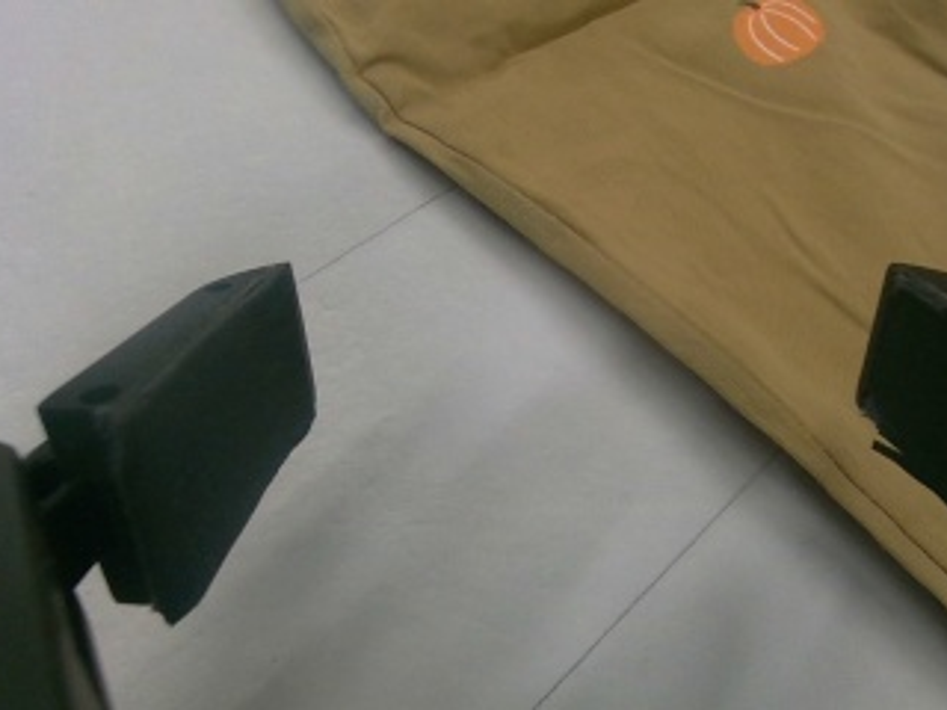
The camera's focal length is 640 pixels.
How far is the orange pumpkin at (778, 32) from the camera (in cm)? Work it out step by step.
True span ≈ 2.7 cm
Edges: (732, 32), (824, 32)
Span in the image = 824 − 732 = 92 px
Depth = focal length × true span / span in the image = 640 × 2.7 / 92 = 18.8 cm
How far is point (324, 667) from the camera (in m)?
0.108
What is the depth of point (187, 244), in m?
0.139
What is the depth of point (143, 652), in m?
0.106
